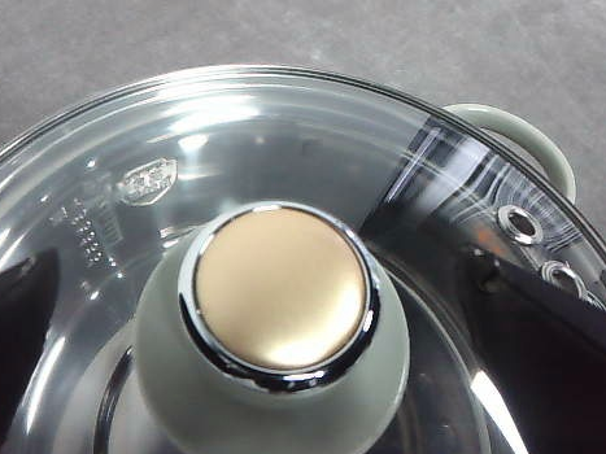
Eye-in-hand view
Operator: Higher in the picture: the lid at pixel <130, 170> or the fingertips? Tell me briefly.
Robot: In the picture, the lid at pixel <130, 170> appears higher than the fingertips.
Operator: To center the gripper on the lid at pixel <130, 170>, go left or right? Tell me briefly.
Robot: Left, no doubt.
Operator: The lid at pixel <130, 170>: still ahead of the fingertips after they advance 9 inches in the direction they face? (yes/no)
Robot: No.
